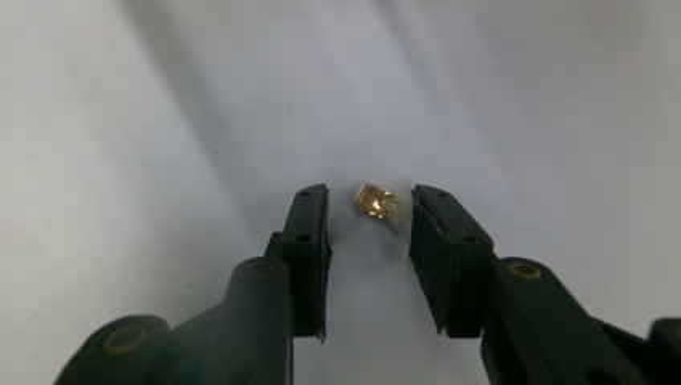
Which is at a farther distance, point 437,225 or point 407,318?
point 407,318

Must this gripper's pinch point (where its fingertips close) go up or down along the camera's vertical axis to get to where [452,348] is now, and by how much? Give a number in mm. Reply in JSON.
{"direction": "down", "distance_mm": 46}

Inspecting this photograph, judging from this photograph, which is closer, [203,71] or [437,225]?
[437,225]

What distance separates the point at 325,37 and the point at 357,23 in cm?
1.1

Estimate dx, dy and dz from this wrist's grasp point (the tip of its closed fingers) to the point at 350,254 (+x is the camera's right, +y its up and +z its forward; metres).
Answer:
(-0.005, -0.014, 0.001)

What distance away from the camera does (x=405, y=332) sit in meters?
0.115

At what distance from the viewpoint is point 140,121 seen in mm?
111

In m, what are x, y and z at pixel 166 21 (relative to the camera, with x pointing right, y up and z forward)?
(-0.054, 0.053, 0.108)

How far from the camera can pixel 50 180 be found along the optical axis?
11.3cm

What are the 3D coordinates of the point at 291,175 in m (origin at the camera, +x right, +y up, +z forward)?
(-0.015, 0.005, 0.111)

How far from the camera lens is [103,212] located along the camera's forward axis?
11.3 cm

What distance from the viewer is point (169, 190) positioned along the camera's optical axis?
112 mm

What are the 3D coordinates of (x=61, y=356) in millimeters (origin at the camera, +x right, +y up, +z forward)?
(-94, -56, 118)

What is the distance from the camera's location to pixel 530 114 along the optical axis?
109 mm

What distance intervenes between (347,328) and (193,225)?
0.061 meters

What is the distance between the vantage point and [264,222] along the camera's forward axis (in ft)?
0.370

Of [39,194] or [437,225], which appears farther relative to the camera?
[39,194]

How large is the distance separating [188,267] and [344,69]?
0.266 feet

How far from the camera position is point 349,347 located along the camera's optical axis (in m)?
0.116

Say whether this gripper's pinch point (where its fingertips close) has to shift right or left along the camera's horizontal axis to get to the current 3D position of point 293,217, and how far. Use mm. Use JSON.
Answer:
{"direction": "left", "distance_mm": 19}

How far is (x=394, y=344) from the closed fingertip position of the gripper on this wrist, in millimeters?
45

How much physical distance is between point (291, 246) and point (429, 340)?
0.234 ft

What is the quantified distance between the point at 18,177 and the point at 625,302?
202mm

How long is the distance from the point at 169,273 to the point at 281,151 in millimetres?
55

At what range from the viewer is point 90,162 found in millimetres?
112
